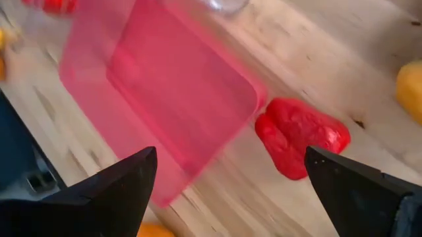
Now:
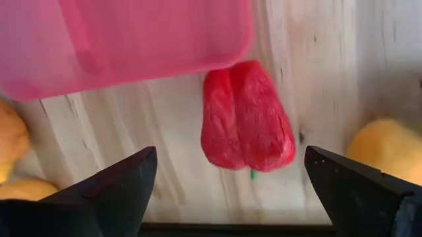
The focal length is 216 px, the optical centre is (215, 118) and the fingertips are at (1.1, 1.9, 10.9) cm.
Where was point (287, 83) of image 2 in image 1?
[314, 95]
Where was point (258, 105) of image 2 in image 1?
[293, 121]
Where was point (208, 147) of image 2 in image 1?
[284, 170]
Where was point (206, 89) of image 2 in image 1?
[259, 133]
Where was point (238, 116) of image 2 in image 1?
[287, 136]
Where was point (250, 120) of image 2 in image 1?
[295, 134]
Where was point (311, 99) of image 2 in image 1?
[340, 93]
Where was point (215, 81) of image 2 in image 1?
[261, 125]
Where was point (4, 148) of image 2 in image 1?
out of view
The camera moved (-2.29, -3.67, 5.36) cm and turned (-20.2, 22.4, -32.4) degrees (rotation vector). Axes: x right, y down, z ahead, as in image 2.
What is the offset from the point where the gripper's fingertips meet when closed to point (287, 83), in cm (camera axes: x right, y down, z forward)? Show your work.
Match in image 1: (314, 95)
Lens distortion: small
Without the rotation = (314, 95) rotated by (20.2, -22.4, 32.4) degrees = (248, 56)
Shift in x = 248 - 287 = -39 px
Pixels from centre = 248 - 215 = 33 px
Depth = (focal length * move right - pixels from centre * move ahead) / shift = (216 * (-2.29) - 33 * 5.36) / (-39) = (-494.64 - 176.88) / (-39) = -671.52 / (-39) = 17.2 cm
Right of the camera = (x - centre x) * depth / focal length = (287 - 215) * 17.2 / 216 = 5.7 cm
Down from the camera = (y - centre y) * depth / focal length = (83 - 118) * 17.2 / 216 = -2.8 cm
Offset = (right, down, depth) - fingertips = (5.7, -2.8, 17.2) - (1.1, 1.9, 10.9) = (4.6, -4.7, 6.3) cm
Between the fingers? no
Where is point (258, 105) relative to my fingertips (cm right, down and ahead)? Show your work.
Match in image 1: (293, 121)
Lens distortion: small
Without the rotation = (293, 121) rotated by (20.2, -22.4, 32.4) degrees = (218, 65)
Shift in x = 218 - 258 = -40 px
Pixels from centre = 218 - 215 = 3 px
Depth = (focal length * move right - pixels from centre * move ahead) / shift = (216 * (-2.29) - 3 * 5.36) / (-40) = (-494.64 - 16.08) / (-40) = -510.72 / (-40) = 12.8 cm
Right of the camera = (x - centre x) * depth / focal length = (258 - 215) * 12.8 / 216 = 2.5 cm
Down from the camera = (y - centre y) * depth / focal length = (105 - 118) * 12.8 / 216 = -0.8 cm
Offset = (right, down, depth) - fingertips = (2.5, -0.8, 12.8) - (1.1, 1.9, 10.9) = (1.4, -2.7, 1.9) cm
Between the fingers? no
